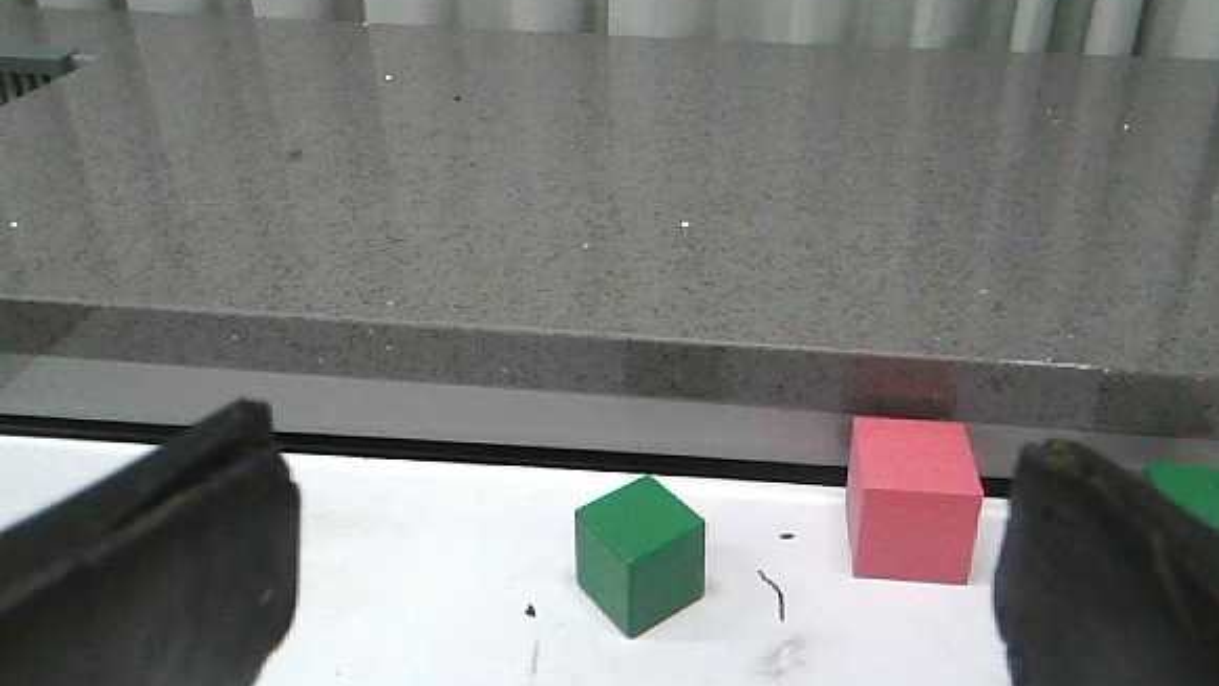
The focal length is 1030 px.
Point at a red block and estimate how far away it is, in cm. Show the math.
Location: (915, 491)
Opposite edges: (908, 580), (920, 421)
Span in the image = √((920 − 908)² + (580 − 421)²) = 159 px
True span ≈ 8.3 cm
Distance = focal length × true span ÷ span in the image = 1030 × 8.3 ÷ 159 = 53.8 cm
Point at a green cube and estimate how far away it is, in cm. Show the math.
Location: (636, 536)
Opposite edges: (607, 495), (676, 612)
Span in the image = √((676 − 607)² + (612 − 495)²) = 136 px
True span ≈ 6.7 cm
Distance = focal length × true span ÷ span in the image = 1030 × 6.7 ÷ 136 = 50.7 cm
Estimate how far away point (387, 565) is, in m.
0.550
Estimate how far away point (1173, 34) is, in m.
1.115
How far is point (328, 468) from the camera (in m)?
0.619
